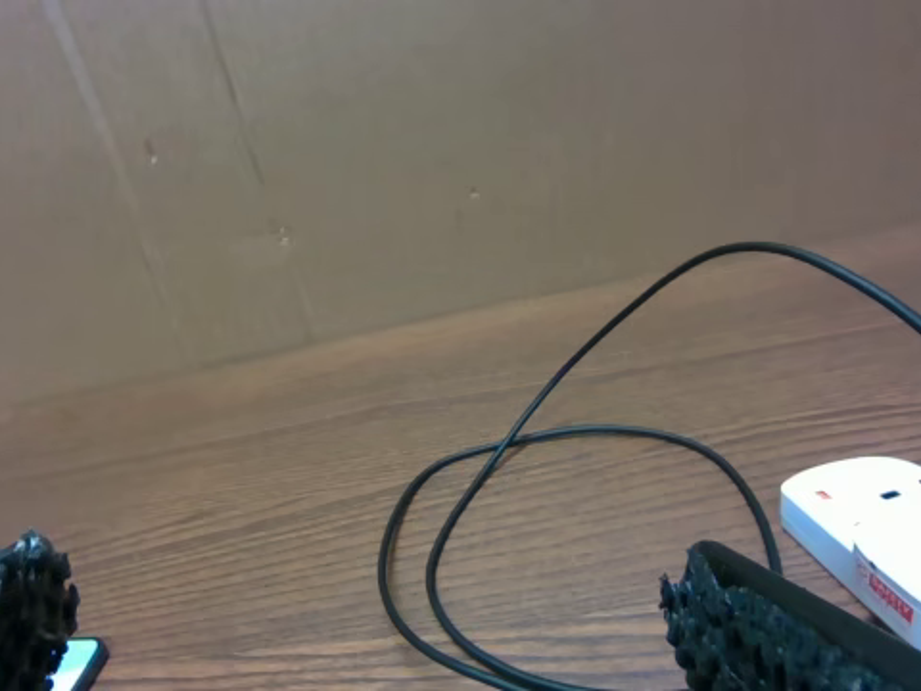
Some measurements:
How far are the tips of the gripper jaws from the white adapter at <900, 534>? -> It measures 0.237 meters.
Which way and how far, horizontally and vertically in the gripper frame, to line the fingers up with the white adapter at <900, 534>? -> Move the gripper 0.192 meters right and 0.088 meters down.
